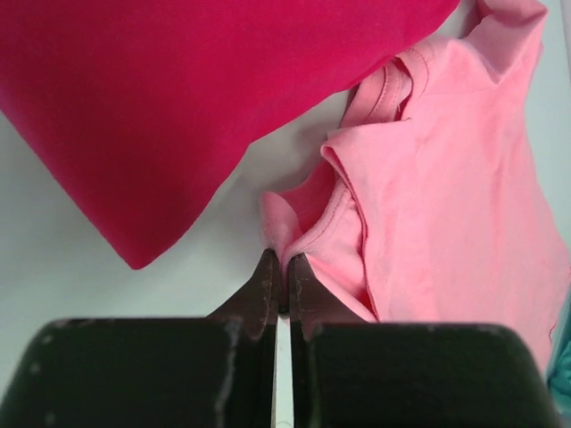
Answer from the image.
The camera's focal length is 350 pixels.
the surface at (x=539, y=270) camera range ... 481 mm
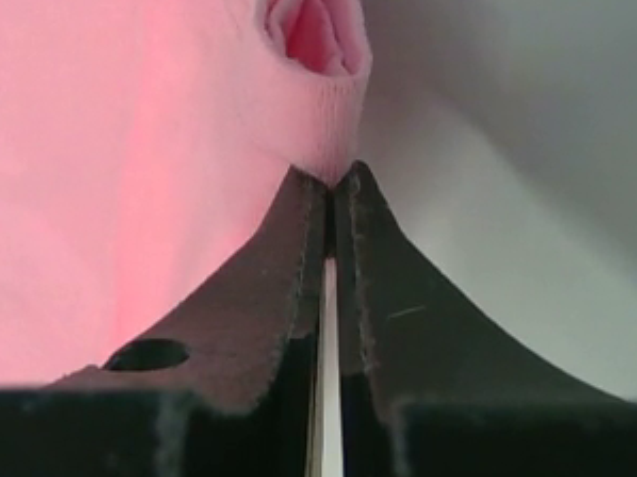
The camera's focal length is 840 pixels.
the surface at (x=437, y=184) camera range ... 195 mm
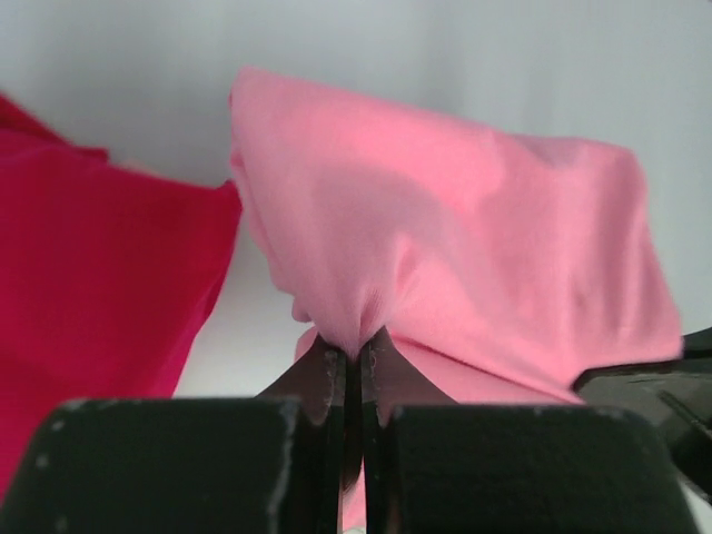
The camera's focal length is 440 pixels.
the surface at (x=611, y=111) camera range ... 462 mm
